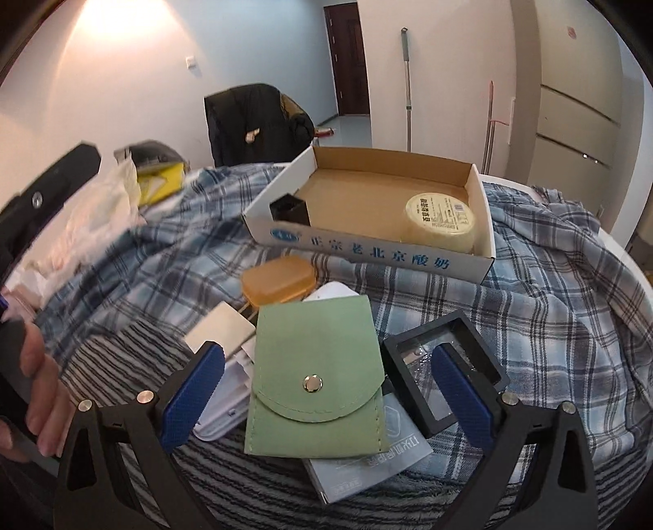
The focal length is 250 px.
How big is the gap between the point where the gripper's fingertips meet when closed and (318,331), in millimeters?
12

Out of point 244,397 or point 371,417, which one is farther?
point 244,397

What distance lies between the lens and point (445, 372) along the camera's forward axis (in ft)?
0.285

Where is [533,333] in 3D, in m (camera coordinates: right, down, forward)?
(0.175, 0.051, 0.153)

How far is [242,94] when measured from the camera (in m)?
1.111

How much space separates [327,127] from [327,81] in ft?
3.058

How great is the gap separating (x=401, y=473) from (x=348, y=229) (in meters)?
0.229

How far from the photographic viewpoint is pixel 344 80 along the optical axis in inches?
127.26

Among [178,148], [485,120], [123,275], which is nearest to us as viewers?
[123,275]

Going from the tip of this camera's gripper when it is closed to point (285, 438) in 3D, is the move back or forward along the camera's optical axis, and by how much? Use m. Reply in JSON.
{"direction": "back", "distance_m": 0.029}

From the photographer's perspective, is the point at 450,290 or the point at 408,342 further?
the point at 450,290

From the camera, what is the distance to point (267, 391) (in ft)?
0.383

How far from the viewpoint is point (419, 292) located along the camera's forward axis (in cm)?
19.4

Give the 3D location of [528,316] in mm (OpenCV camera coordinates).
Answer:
(171, 37, 158)

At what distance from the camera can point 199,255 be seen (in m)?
0.256

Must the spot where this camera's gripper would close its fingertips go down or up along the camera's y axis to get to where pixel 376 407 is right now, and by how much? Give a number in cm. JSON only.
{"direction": "down", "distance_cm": 2.9}

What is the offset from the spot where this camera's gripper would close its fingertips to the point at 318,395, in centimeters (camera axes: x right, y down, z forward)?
(-0.5, 2.4, -1.6)

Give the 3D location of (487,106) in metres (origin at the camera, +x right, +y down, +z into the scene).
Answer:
(0.957, -0.977, 1.001)

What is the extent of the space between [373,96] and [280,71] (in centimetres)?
167.7

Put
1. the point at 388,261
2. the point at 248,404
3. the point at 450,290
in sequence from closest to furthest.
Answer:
the point at 248,404 → the point at 450,290 → the point at 388,261

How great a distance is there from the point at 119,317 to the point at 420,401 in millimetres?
285

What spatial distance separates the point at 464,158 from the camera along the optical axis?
1313 millimetres

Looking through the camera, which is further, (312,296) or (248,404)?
(312,296)

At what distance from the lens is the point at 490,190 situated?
301 millimetres

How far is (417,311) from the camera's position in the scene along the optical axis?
0.190 metres

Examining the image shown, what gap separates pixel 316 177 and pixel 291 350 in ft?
0.929
